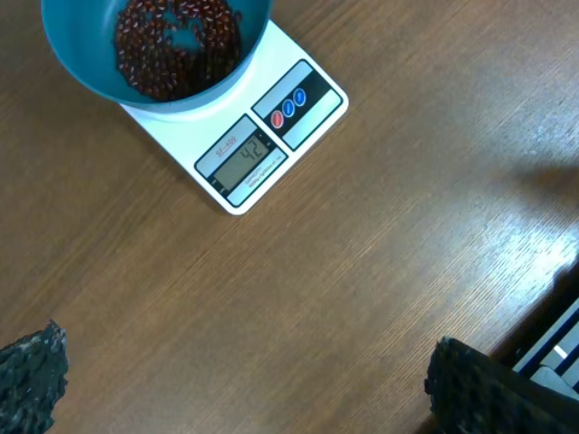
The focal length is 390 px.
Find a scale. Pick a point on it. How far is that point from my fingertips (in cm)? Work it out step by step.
Where the fingertips would meet: at (250, 356), depth ≈ 9.5 cm
Scale: at (235, 140), depth ≈ 35.2 cm
Ahead = object depth - fingertip depth = 35.2 - 9.5 = 25.7 cm
Right of the fingertips ≈ -1.6 cm
Down from the fingertips ≈ -10.3 cm
Distance = √(ahead² + right² + down²) = √(25.7² + (-1.6)² + (-10.3)²) = 27.7 cm
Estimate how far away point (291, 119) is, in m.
0.36
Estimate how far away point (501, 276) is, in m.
0.36
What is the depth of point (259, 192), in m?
0.35
